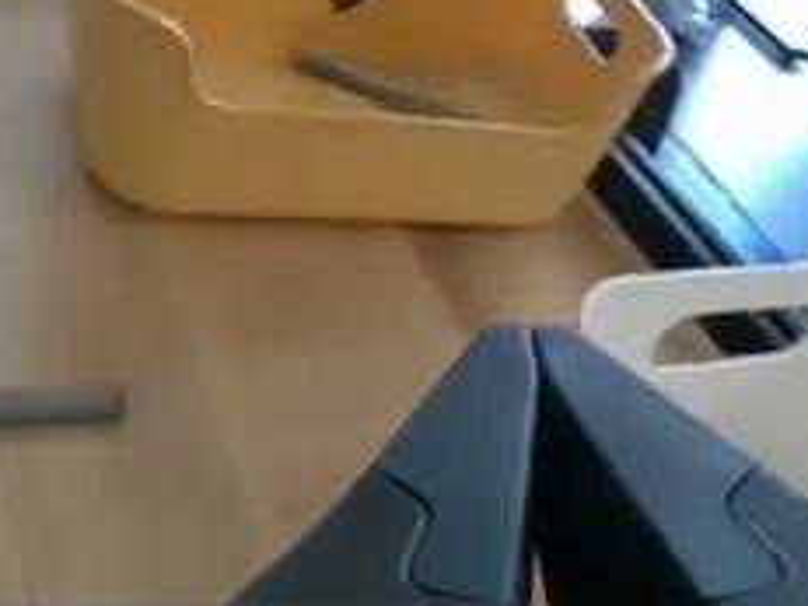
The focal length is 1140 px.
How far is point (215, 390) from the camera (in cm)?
31.2
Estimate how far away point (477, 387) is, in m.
0.09
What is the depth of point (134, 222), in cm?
36.2
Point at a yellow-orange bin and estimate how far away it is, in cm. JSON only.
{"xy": [215, 134], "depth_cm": 33.7}
